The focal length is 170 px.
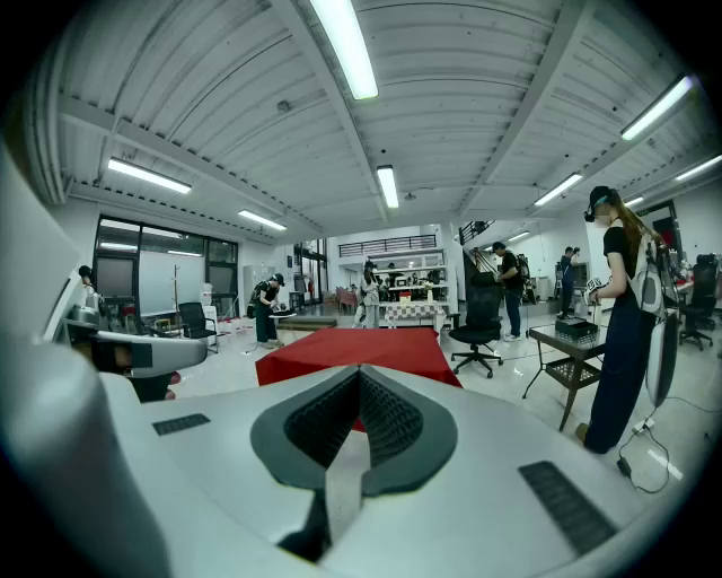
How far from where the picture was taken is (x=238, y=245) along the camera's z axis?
13.248 ft

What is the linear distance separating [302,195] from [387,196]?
156.4 centimetres

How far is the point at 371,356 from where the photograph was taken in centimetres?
68.3

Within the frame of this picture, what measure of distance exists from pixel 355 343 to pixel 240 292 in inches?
177.84

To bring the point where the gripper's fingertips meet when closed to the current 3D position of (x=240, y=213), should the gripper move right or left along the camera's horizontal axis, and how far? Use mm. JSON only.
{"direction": "left", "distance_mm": 2095}

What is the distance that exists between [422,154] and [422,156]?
0.154ft

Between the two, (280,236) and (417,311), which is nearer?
(417,311)

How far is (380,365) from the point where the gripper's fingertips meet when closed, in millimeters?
544

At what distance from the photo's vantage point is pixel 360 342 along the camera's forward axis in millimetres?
878

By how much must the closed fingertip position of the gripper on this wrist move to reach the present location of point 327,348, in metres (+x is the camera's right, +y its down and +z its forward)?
(-0.170, 0.256, 0.699)

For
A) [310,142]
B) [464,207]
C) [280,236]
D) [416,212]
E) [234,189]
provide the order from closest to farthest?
1. [310,142]
2. [234,189]
3. [464,207]
4. [416,212]
5. [280,236]

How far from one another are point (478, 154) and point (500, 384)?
2.877 m

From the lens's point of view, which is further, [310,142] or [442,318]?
[442,318]

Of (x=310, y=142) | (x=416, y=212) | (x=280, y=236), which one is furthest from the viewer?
(x=280, y=236)

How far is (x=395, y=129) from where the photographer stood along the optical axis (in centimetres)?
150.1

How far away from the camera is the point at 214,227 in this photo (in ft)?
10.219

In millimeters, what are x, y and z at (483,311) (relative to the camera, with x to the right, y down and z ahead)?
(1478, 310, 1836)

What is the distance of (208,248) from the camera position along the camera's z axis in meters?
3.224

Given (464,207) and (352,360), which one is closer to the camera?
(352,360)

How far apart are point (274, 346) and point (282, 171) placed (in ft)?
9.696

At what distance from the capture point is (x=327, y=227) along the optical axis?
15.144 feet

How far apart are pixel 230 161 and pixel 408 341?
2862 mm

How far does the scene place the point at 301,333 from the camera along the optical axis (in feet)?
12.646

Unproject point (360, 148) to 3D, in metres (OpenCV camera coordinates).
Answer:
(-0.033, -1.539, 1.604)

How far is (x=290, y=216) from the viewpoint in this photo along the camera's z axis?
3309 millimetres

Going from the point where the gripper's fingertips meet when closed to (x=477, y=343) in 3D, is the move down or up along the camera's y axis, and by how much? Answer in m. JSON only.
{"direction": "down", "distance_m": 0.546}

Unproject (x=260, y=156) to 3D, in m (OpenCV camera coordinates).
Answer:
(-1.321, -1.657, 1.667)
